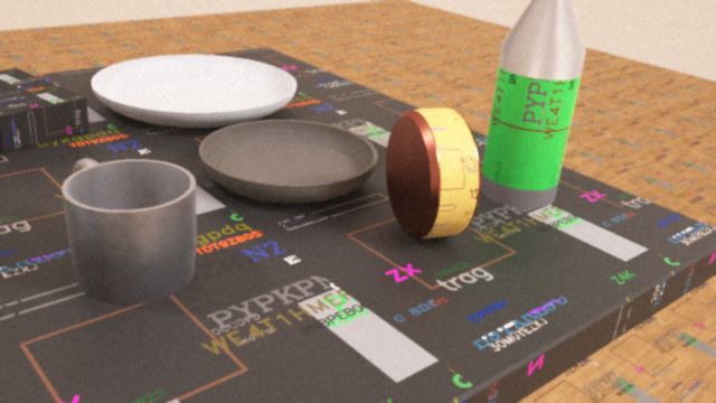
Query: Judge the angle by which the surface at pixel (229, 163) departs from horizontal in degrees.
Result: 0
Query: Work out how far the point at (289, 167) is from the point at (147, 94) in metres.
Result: 0.221
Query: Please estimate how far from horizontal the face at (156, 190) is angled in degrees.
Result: 89
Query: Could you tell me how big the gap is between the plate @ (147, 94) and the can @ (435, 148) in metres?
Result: 0.171
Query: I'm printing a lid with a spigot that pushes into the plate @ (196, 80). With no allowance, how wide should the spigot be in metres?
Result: 0.190
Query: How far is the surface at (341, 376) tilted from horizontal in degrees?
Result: 0
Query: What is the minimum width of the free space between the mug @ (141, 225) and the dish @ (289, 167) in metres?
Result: 0.069
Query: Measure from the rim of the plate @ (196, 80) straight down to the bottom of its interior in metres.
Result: 0.019
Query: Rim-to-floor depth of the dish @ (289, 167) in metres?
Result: 0.017
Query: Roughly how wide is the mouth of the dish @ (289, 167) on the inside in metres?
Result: 0.130
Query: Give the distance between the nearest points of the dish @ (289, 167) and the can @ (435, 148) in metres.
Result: 0.019
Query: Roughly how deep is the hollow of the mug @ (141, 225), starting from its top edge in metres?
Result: 0.055
